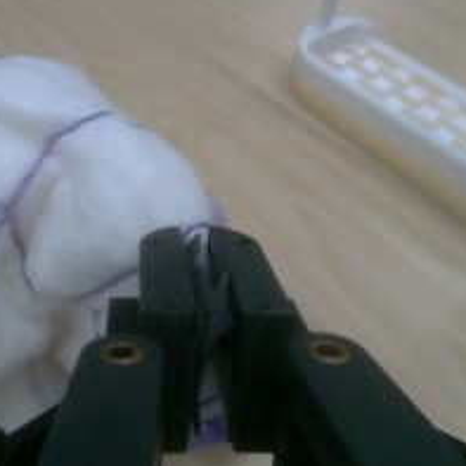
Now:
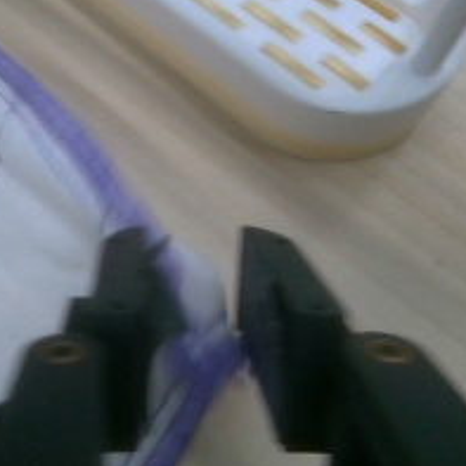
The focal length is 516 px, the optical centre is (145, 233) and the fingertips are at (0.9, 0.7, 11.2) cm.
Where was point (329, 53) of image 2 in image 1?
out of view
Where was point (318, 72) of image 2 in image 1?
out of view
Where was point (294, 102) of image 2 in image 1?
out of view
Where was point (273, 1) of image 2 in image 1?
out of view
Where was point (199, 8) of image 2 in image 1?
[420, 127]
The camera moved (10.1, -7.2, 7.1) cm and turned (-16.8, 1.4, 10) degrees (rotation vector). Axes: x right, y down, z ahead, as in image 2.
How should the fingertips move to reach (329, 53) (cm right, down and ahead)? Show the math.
Match in image 1: out of view, so can't triangulate
Depth by eye ≈ 15.2 cm
Right of the camera = (x − centre x) × depth ÷ focal length = (329 − 145) × 15.2 ÷ 516 = 5.4 cm
Down from the camera = (y − centre y) × depth ÷ focal length = (53 − 233) × 15.2 ÷ 516 = -5.3 cm
From the fingertips = (right, down, depth) − fingertips = (5.4, -5.3, 15.2) − (0.9, 0.7, 11.2) = (4.5, -6.0, 4.0) cm
Between the fingers? no
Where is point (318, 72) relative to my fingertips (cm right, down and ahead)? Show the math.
Match in image 1: out of view, so can't triangulate
Depth by eye ≈ 15.0 cm
Right of the camera = (x − centre x) × depth ÷ focal length = (318 − 145) × 15.0 ÷ 516 = 5.0 cm
Down from the camera = (y − centre y) × depth ÷ focal length = (72 − 233) × 15.0 ÷ 516 = -4.7 cm
From the fingertips = (right, down, depth) − fingertips = (5.0, -4.7, 15.0) − (0.9, 0.7, 11.2) = (4.1, -5.4, 3.8) cm
Between the fingers? no
